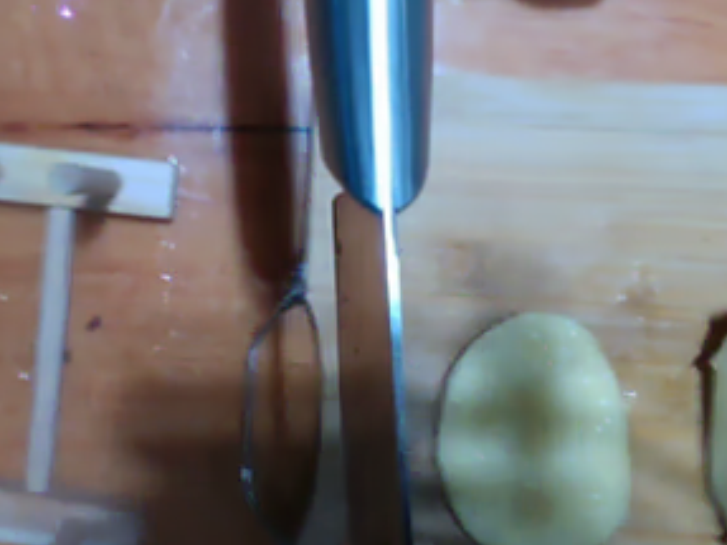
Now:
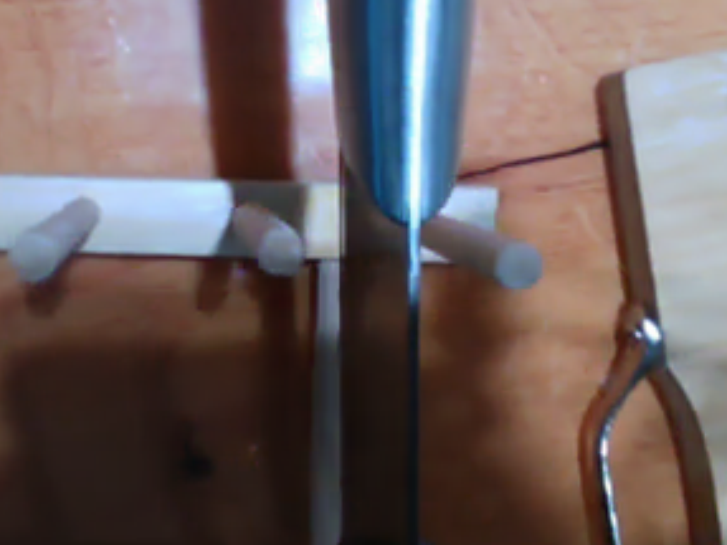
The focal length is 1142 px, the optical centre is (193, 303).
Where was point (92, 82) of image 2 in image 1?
out of view
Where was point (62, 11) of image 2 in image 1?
out of view
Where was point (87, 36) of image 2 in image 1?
out of view
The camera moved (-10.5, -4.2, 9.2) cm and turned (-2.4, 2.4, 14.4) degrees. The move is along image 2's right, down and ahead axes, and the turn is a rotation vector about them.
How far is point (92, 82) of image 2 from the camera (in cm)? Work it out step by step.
Match in image 1: out of view, so can't triangulate
Depth by eye ≈ 30.7 cm
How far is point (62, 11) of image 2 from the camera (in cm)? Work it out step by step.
Match in image 1: out of view, so can't triangulate
Depth by eye ≈ 30.5 cm
